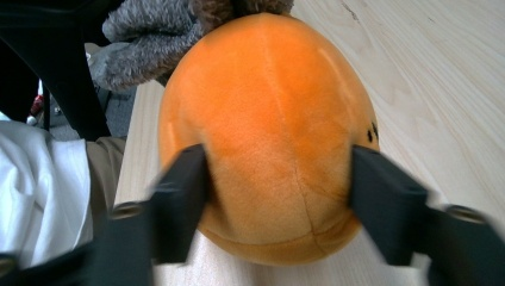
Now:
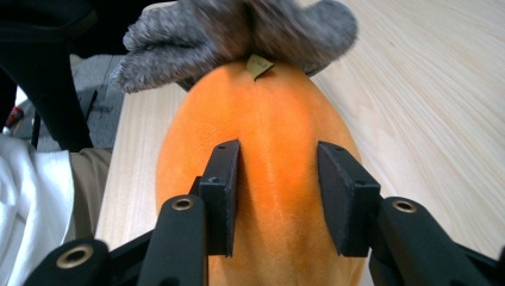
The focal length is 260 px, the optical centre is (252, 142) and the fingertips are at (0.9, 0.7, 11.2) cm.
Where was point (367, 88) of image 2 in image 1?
[403, 70]
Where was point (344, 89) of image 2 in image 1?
[377, 72]
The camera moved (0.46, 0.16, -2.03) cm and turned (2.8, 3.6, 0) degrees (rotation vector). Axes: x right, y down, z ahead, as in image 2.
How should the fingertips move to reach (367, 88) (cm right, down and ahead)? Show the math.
Same point in image 1: (403, 70)
Lens distortion: small
Without the rotation = (403, 70) rotated by (-2.8, -3.6, 0) degrees = (380, 86)
Shift in x = 380 - 367 = 13 px
Pixels from centre = 380 - 252 = 128 px
Depth = (focal length × move right - pixels from centre × move ahead) / shift = (260 × 0.46 - 128 × (-2.03)) / 13 = (119.6 - (-259.84)) / 13 = 379.44 / 13 = 29.2 cm
Right of the camera = (x - centre x) × depth / focal length = (367 - 252) × 29.2 / 260 = 12.9 cm
Down from the camera = (y - centre y) × depth / focal length = (88 - 142) × 29.2 / 260 = -6.1 cm
Offset = (right, down, depth) - fingertips = (12.9, -6.1, 29.2) - (0.9, 0.7, 11.2) = (12.0, -6.8, 18.0) cm
Is that point where the fingertips would close? no
